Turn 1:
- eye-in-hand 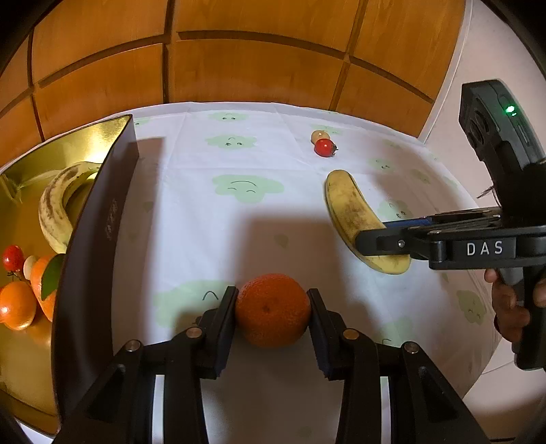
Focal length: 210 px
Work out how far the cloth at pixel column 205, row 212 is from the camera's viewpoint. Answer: roughly 16.8 centimeters
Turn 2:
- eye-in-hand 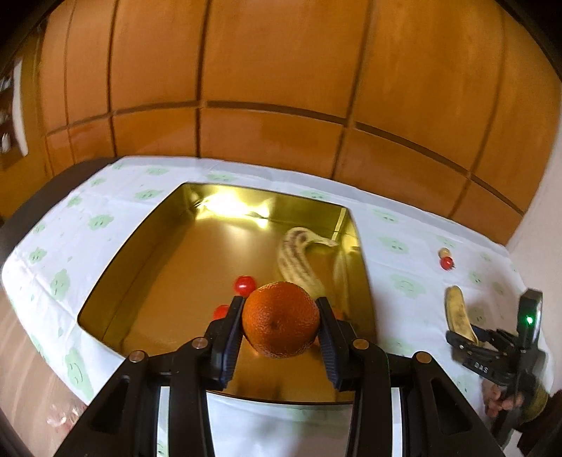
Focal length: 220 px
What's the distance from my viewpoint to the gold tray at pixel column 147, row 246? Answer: roughly 25.7 centimeters
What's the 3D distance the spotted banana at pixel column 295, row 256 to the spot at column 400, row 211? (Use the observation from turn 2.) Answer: roughly 36.2 centimeters
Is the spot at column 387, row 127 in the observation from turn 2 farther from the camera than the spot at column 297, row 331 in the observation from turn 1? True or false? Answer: true
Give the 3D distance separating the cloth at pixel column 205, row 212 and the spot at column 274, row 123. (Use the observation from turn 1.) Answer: roughly 23.4 centimeters
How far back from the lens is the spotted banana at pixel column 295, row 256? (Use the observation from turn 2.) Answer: roughly 25.7 centimeters
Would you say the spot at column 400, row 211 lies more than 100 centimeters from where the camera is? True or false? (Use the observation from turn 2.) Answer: false
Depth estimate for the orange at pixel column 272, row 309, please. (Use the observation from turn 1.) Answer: roughly 9.2 centimeters
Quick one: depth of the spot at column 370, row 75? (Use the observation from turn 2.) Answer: roughly 33.7 centimeters
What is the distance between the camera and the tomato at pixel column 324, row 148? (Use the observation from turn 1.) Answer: roughly 26.0 centimeters
